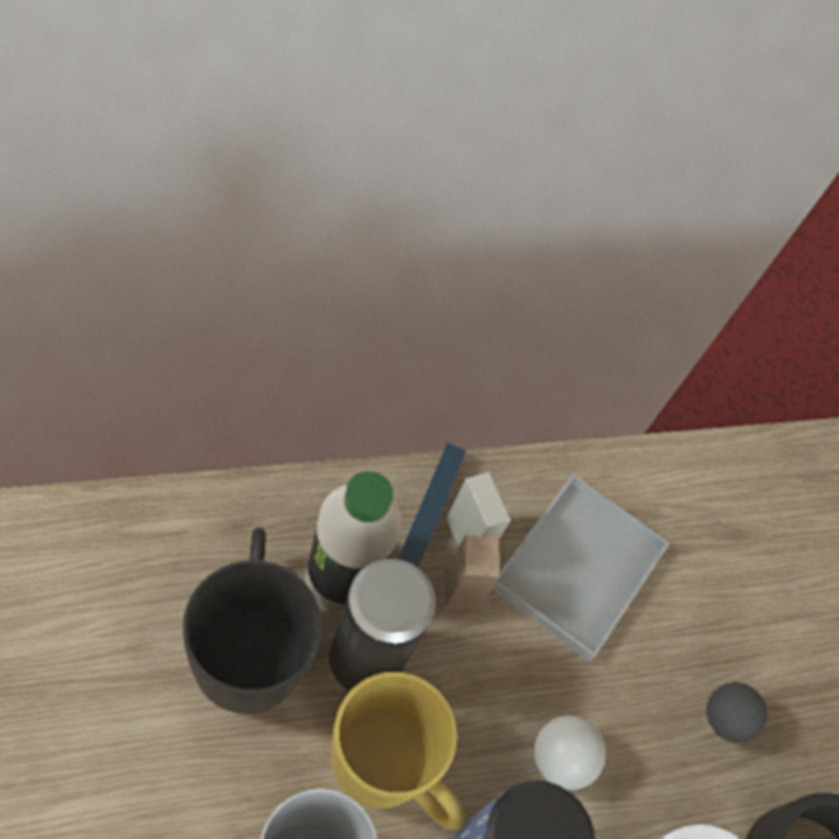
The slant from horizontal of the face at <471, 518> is 90°.
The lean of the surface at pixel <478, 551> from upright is 90°.
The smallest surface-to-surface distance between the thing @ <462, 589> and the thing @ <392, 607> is 44 mm.
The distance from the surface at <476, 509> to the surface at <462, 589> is 57 mm.
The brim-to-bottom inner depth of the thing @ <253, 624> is 75 mm.
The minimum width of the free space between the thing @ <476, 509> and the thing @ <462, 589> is 8 mm.
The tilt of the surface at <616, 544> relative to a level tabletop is 0°.
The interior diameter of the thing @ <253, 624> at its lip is 83 mm.
